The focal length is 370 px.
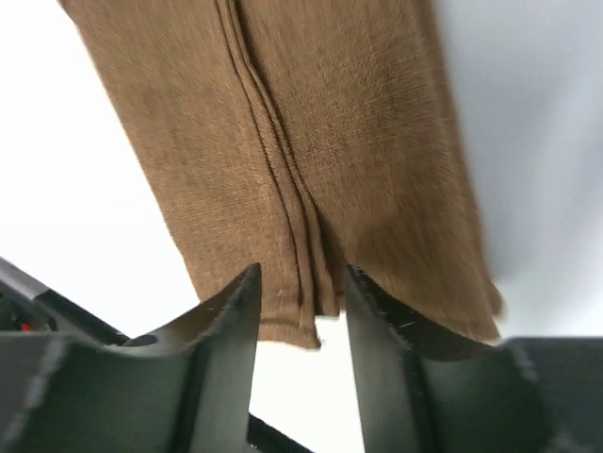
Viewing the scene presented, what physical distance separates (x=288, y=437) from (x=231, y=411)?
0.737 ft

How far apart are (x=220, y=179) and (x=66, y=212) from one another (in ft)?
0.653

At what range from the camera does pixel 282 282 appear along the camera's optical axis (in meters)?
0.186

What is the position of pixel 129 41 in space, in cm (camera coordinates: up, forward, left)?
(8.6, 17.4, 8.2)

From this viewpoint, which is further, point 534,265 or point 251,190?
point 251,190

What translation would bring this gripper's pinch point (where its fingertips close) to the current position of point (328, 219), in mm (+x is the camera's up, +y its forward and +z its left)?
(19, 11, -12)

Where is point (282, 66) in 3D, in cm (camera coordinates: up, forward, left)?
(6.0, 14.1, 0.8)

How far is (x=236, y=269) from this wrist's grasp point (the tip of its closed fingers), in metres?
0.063

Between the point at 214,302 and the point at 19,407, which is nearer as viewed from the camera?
the point at 19,407

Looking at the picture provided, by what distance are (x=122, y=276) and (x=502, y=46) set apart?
298 mm

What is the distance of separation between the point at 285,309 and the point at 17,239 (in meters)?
0.371

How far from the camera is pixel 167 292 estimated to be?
0.902ft

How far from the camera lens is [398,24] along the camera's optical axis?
0.111 meters

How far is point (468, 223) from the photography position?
12.4 cm

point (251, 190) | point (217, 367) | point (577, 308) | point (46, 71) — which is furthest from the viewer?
point (46, 71)

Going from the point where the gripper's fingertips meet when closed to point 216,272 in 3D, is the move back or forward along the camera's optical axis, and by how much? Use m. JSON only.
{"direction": "forward", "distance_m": 0.060}

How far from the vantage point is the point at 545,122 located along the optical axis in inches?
4.55

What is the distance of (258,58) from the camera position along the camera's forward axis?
0.145 metres

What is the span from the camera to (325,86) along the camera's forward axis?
134 millimetres

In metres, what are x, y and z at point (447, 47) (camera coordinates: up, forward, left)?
(0.058, 0.121, -0.048)

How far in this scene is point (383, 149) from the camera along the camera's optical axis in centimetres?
13.3

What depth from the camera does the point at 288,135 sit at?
15.2 cm

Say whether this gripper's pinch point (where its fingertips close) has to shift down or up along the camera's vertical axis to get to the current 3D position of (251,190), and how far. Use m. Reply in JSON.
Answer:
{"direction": "up", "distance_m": 0.033}

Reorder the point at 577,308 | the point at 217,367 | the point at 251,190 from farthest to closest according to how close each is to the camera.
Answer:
the point at 251,190 > the point at 577,308 > the point at 217,367

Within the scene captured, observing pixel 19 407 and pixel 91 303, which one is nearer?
pixel 19 407

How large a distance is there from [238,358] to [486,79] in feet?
0.377

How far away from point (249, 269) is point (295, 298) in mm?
56
